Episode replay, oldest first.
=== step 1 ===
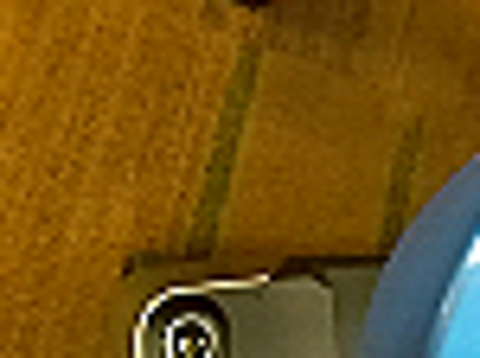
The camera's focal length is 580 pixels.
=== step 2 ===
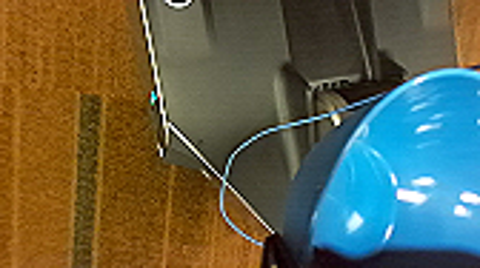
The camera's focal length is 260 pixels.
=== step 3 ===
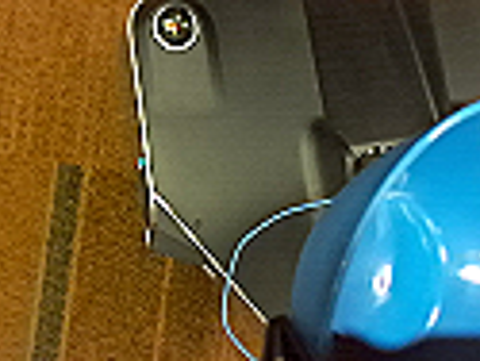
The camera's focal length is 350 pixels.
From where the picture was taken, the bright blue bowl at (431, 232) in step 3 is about 18.0 cm away.
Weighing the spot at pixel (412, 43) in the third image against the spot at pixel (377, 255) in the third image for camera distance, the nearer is the spot at pixel (377, 255) in the third image.
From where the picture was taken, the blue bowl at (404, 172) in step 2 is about 18.4 cm away.
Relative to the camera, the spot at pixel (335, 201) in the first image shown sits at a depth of 97.6 cm.
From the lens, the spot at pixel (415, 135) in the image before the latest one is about 17.0 cm away.
